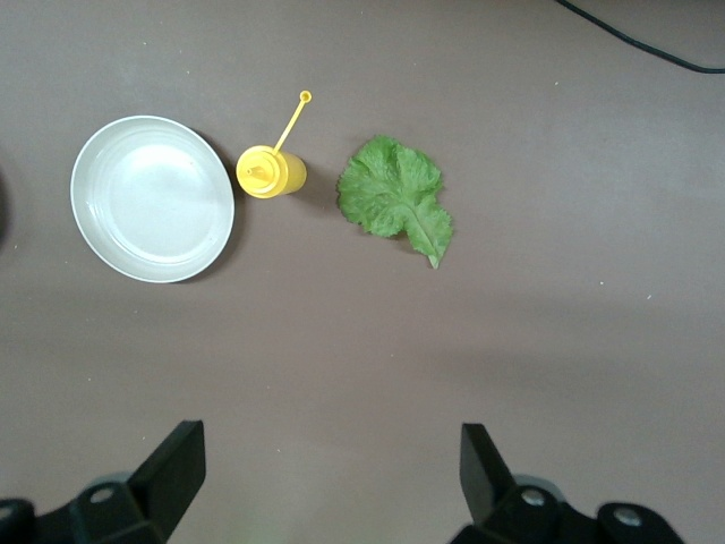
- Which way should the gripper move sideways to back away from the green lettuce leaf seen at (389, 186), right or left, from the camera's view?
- Left.
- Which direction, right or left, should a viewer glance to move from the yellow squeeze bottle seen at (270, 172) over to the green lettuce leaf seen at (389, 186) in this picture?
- Right.
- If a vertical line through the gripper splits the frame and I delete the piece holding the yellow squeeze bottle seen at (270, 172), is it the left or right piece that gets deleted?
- Left.
